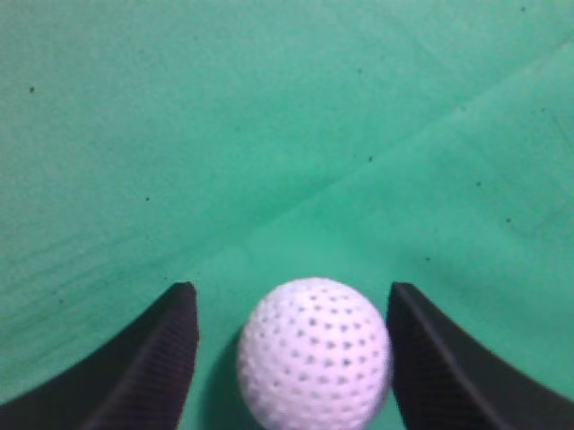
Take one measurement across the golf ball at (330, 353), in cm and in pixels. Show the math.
Real size ≈ 3.6 cm
Opposite edges: (238, 353), (390, 353)
Apparent size = 390 − 238 = 152 px
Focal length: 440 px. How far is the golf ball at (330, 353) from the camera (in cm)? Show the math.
Distance from the camera = focal length × real size / apparent size = 440 × 3.6 / 152 = 10.4 cm
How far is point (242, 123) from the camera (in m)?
0.14
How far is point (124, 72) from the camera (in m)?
0.13
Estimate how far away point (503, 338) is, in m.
0.15
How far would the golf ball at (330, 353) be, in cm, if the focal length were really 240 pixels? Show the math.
Distance from the camera = focal length × real size / apparent size = 240 × 3.6 / 152 = 5.7 cm
